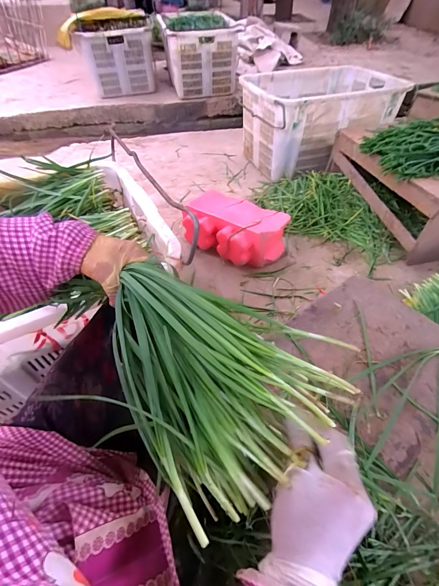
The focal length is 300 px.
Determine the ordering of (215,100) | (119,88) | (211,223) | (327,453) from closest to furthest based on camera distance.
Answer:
1. (327,453)
2. (211,223)
3. (119,88)
4. (215,100)

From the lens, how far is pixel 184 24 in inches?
74.66

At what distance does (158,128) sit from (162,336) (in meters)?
2.094

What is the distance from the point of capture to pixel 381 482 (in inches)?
16.55

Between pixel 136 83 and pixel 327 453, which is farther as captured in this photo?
pixel 136 83

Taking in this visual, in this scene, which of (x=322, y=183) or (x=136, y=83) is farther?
(x=136, y=83)

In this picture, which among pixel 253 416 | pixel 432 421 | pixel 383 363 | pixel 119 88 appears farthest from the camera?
pixel 119 88

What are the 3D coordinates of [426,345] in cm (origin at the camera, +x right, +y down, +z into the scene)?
(39.4, 9.9, 56.7)

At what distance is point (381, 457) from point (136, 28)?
2306mm

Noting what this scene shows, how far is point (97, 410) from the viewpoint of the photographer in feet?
1.187

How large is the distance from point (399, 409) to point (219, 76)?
2219mm

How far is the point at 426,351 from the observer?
559 mm

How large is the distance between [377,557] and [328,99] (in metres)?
1.428

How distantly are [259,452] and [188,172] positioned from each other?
1.460m

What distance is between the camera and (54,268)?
1.045 feet

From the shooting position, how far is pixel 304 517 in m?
0.215

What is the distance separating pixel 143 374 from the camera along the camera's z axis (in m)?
0.285

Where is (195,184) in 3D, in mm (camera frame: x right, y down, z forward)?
(-113, -517, 1399)

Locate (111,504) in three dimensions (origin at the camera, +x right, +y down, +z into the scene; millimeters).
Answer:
(-108, 210, 294)

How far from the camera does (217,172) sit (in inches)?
59.30

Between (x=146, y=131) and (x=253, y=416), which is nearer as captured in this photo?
(x=253, y=416)

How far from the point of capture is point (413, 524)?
1.804 feet

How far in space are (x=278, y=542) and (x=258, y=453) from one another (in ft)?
0.188
